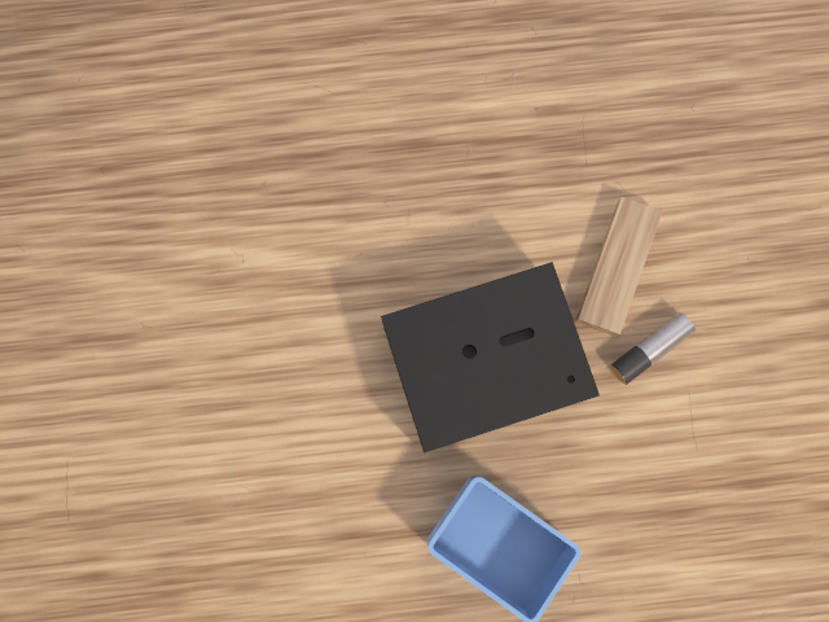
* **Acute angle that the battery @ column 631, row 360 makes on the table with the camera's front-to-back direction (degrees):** 53
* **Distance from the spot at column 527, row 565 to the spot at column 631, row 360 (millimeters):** 126
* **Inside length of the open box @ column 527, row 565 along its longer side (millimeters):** 63
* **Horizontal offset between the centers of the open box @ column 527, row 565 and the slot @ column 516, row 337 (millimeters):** 110
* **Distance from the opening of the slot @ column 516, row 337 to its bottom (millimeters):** 7
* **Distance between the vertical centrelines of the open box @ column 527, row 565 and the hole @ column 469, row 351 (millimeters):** 104
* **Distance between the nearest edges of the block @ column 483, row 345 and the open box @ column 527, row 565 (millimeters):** 20
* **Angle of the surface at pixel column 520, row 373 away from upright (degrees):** 90
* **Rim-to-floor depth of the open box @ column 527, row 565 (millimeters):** 31
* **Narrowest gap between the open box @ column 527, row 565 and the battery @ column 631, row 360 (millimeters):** 89
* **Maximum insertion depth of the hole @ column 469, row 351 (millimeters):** 9
